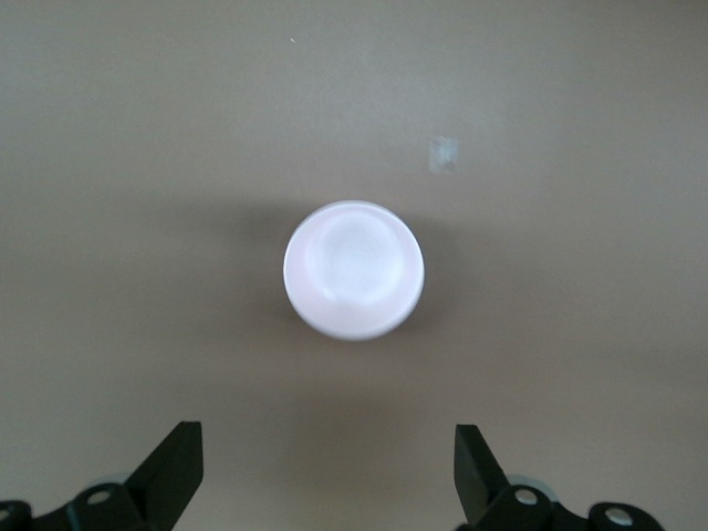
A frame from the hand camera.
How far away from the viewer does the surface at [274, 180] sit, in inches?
15.4 in
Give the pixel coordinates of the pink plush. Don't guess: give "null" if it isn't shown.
null
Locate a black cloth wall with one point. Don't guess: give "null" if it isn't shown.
null
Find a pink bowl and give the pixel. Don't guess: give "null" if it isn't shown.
[354, 269]
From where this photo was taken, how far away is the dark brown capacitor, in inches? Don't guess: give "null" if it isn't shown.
null
